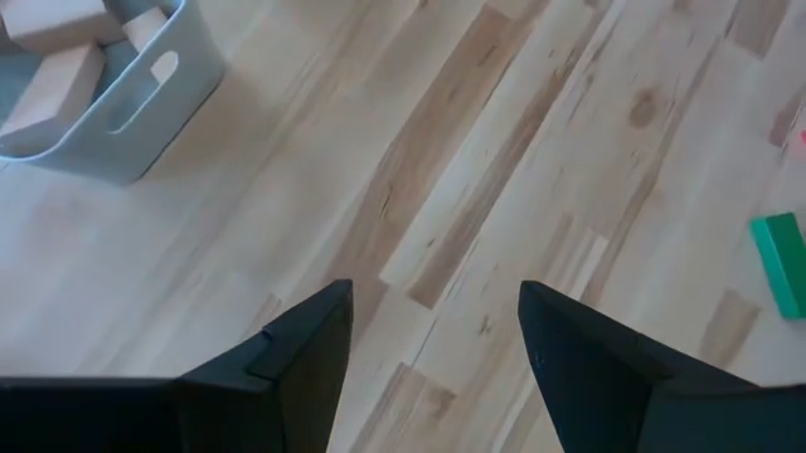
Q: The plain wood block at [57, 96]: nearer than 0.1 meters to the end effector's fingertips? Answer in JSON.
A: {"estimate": false}
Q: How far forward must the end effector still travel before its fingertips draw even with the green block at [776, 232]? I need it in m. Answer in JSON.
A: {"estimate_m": 0.187}
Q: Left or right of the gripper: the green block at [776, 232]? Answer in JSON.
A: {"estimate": "right"}
